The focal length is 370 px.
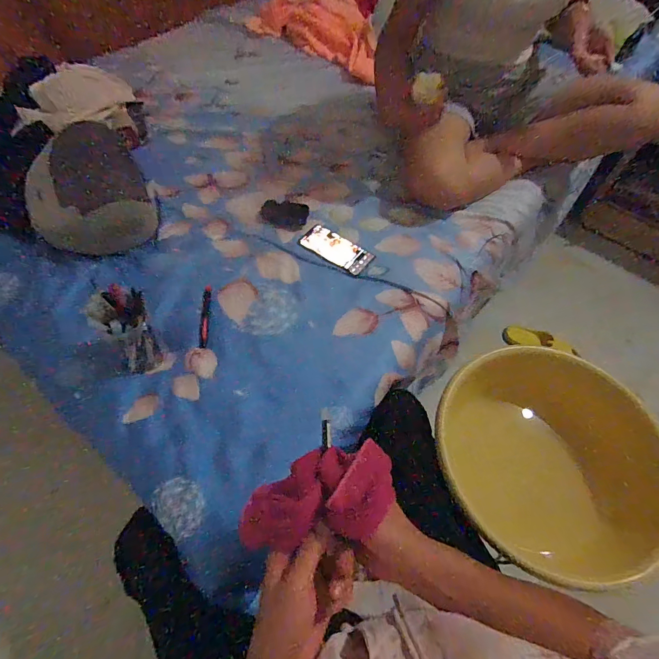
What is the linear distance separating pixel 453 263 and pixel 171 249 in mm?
608

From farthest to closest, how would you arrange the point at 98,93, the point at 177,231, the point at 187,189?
1. the point at 98,93
2. the point at 187,189
3. the point at 177,231

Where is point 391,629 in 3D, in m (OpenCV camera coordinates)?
(0.055, 0.268, 0.332)

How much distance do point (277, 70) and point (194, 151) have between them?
515 mm

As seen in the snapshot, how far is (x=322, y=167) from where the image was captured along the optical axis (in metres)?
0.967

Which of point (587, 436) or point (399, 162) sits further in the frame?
point (399, 162)

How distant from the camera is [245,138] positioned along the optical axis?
1076 millimetres

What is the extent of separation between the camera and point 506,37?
2.916ft

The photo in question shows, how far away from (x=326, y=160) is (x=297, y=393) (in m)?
0.647

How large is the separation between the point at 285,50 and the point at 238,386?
124.2 cm

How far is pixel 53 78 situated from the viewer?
97.1 cm

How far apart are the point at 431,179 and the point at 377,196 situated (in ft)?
0.445

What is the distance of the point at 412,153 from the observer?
0.932 meters

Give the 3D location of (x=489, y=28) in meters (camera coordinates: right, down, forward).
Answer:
(0.380, -0.716, 0.887)

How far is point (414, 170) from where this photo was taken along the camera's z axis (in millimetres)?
923

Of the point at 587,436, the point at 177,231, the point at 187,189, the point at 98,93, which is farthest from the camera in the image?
the point at 98,93

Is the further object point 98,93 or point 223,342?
point 98,93

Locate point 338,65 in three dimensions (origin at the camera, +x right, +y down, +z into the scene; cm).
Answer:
(3.2, -93.5, 132.3)

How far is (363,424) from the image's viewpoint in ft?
2.083

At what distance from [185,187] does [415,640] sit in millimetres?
984

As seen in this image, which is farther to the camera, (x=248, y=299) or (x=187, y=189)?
(x=187, y=189)

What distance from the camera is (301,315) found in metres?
0.723

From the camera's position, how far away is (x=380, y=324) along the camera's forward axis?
709 millimetres
